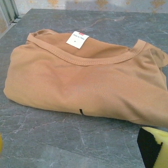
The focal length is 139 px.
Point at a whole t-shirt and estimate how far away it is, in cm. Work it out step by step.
Position in the image: (90, 83)
Edges: (10, 62), (166, 86)
Span in pixels = √((166 - 10)² + (86 - 62)²) = 158 px
Actual span ≈ 20.9 cm
Depth = focal length × actual span / span in pixels = 139 × 20.9 / 158 = 18.4 cm
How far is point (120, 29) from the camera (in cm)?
32.4
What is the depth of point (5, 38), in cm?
33.4
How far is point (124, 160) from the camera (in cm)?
14.9
